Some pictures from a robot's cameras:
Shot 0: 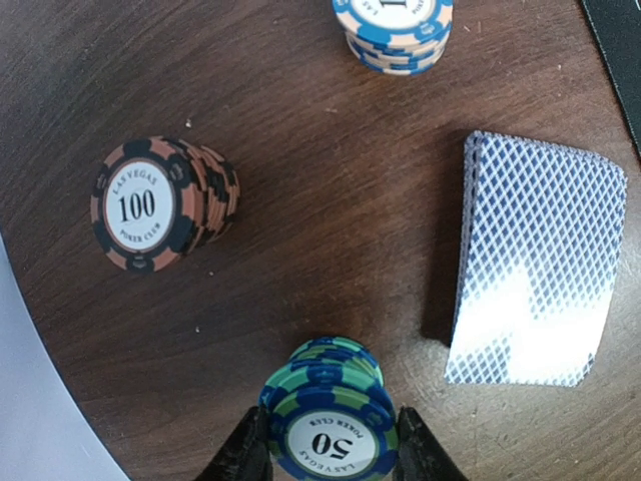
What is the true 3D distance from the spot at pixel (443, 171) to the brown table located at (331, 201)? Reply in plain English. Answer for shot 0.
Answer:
Estimated: 1.7 inches.
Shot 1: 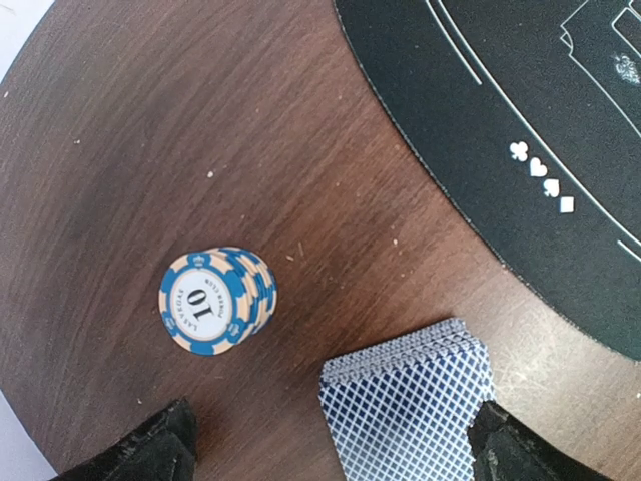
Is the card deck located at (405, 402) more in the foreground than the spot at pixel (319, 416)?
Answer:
Yep
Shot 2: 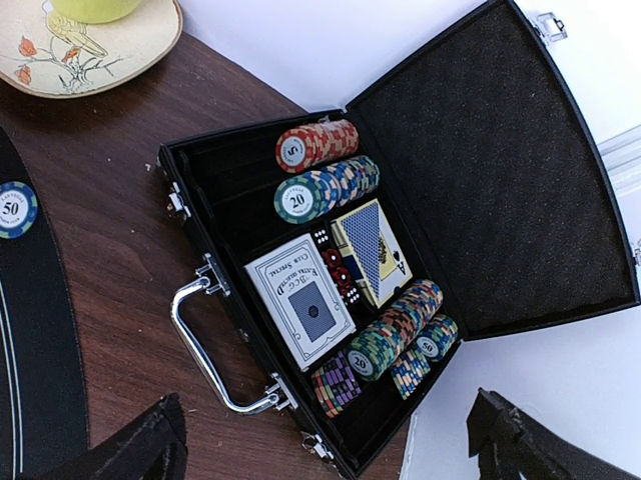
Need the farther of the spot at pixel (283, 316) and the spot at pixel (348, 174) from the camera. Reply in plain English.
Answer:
The spot at pixel (348, 174) is the more distant one.
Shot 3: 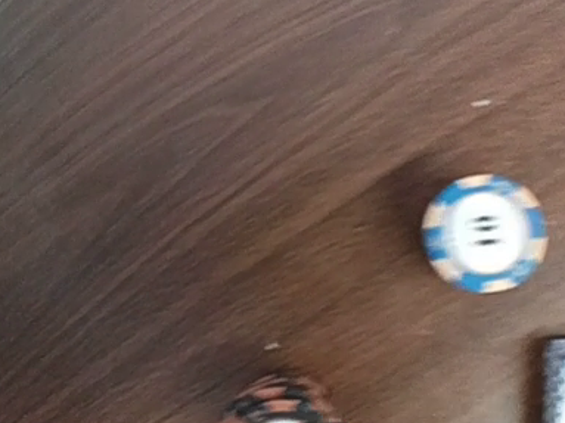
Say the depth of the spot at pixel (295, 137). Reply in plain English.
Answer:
That's 8.0 inches.
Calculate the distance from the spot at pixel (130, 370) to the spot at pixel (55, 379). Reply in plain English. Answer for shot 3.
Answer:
1.6 inches or so.
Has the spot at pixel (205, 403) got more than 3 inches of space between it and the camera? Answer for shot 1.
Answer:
Yep
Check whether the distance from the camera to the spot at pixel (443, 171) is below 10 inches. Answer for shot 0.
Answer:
Yep
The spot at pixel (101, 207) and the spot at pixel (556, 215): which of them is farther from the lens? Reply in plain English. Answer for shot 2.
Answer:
The spot at pixel (556, 215) is the more distant one.
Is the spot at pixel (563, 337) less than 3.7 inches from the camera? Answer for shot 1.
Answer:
Nope
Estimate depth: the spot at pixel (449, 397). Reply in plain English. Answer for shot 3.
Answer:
About 6.9 inches.
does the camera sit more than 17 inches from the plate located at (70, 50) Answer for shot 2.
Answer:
Nope
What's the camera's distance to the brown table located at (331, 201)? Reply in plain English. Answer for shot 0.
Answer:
About 4.9 inches from the camera.
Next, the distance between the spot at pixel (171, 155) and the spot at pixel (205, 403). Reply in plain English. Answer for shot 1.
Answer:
About 5.0 inches, straight-line.
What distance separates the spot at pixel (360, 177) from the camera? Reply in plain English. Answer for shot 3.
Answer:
Somewhere near 7.7 inches.
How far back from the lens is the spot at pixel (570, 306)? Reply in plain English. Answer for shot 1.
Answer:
Roughly 4.8 inches from the viewpoint.
